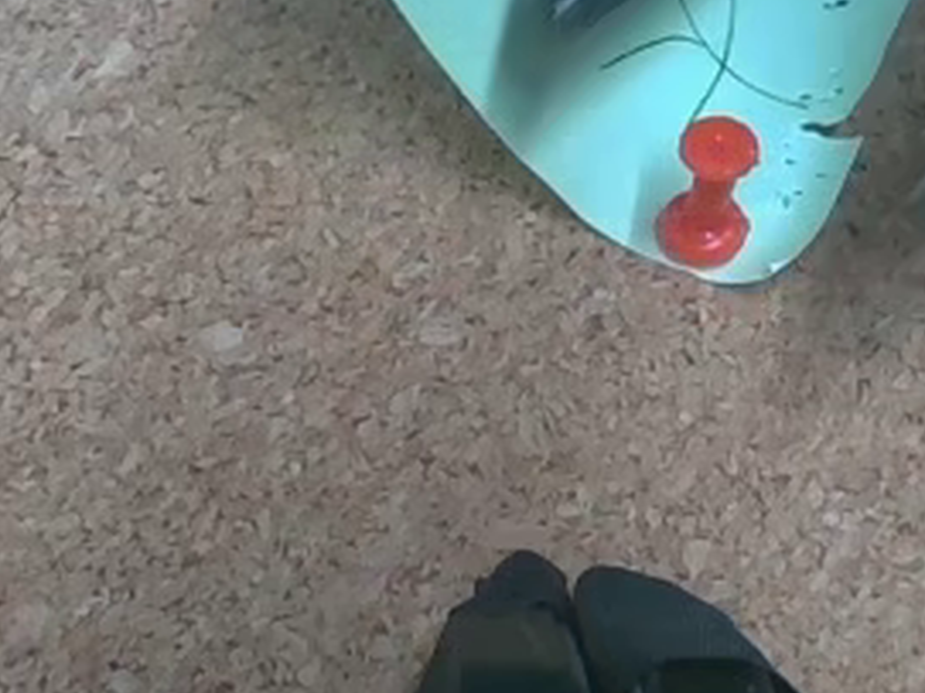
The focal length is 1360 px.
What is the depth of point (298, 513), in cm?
11.0
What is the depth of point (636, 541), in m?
0.110
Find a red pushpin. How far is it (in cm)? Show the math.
Pixel: (701, 227)
Edges: (692, 263), (734, 119)
Span in pixels = sqrt((734 - 692)^2 + (263 - 119)^2) = 150 px
Physical span ≈ 1.3 cm
Depth = focal length * physical span / span in pixels = 1360 * 1.3 / 150 = 11.8 cm
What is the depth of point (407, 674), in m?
0.104
